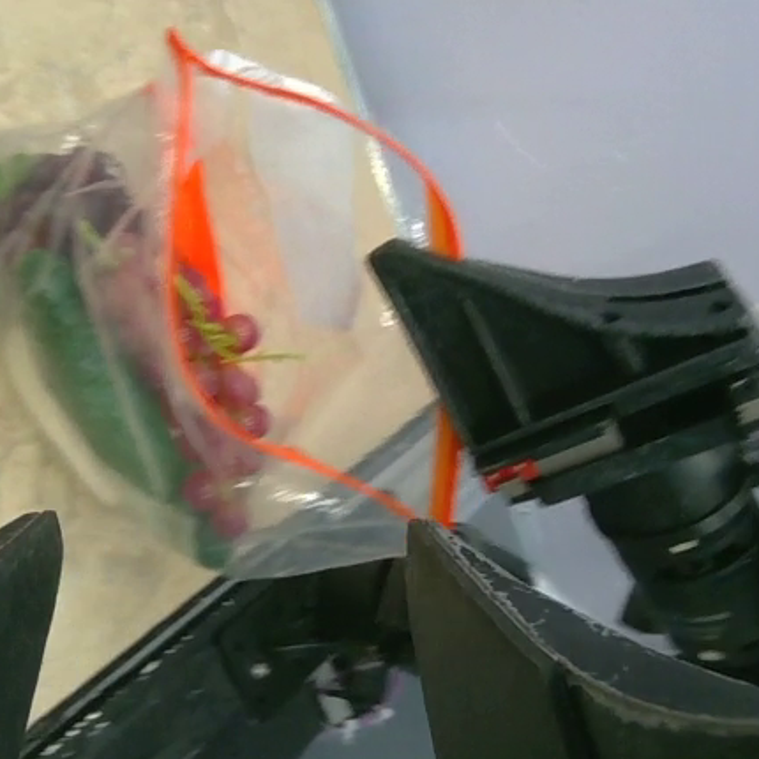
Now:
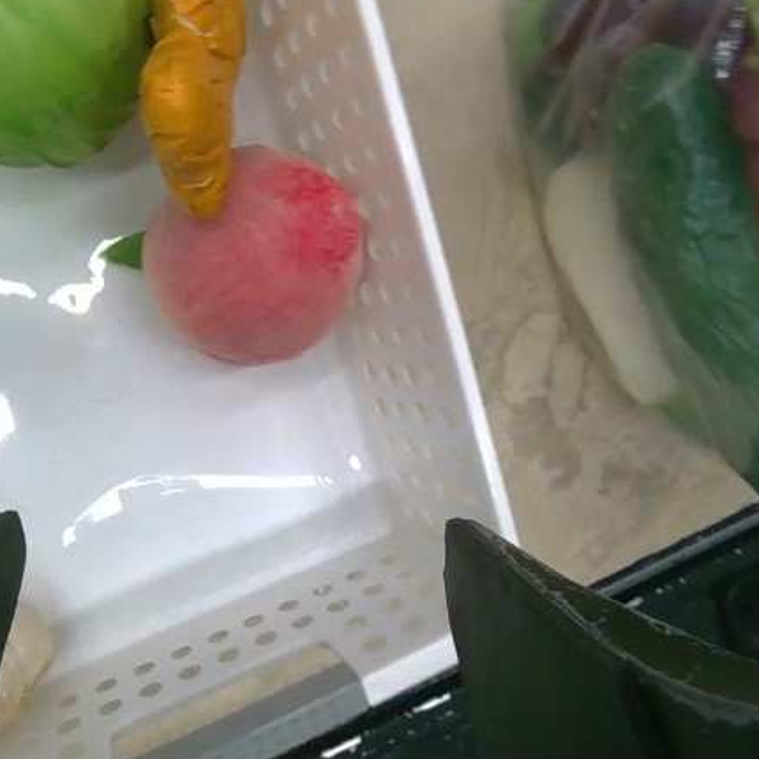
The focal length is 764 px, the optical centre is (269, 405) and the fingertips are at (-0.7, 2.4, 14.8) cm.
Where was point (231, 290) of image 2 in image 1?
out of view
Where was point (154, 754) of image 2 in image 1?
out of view
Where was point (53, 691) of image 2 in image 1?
out of view
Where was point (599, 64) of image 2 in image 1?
[4, 260]
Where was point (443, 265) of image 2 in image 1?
out of view
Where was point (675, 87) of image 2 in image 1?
[46, 281]
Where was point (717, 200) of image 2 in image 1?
[94, 357]
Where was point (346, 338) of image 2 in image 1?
out of view
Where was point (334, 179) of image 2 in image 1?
out of view
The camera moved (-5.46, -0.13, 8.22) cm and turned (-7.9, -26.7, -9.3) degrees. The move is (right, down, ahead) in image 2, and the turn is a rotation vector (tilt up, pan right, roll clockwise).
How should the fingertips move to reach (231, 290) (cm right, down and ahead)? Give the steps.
Match in image 1: out of view, so can't triangulate
Estimated depth ≈ 23.1 cm
Right of the camera = (x − centre x) × depth ÷ focal length = (231 − 269) × 23.1 ÷ 764 = -1.1 cm
Down from the camera = (y − centre y) × depth ÷ focal length = (290 − 405) × 23.1 ÷ 764 = -3.5 cm
Offset = (right, down, depth) − fingertips = (-1.1, -3.5, 23.1) − (-0.7, 2.4, 14.8) = (-0.4, -5.9, 8.3) cm
Between the fingers? no
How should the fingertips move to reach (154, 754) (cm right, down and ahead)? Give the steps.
Match in image 1: out of view, so can't triangulate
Estimated depth ≈ 23.7 cm
Right of the camera = (x − centre x) × depth ÷ focal length = (154 − 269) × 23.7 ÷ 764 = -3.6 cm
Down from the camera = (y − centre y) × depth ÷ focal length = (754 − 405) × 23.7 ÷ 764 = 10.8 cm
Offset = (right, down, depth) − fingertips = (-3.6, 10.8, 23.7) − (-0.7, 2.4, 14.8) = (-2.9, 8.4, 8.9) cm
Between the fingers? no
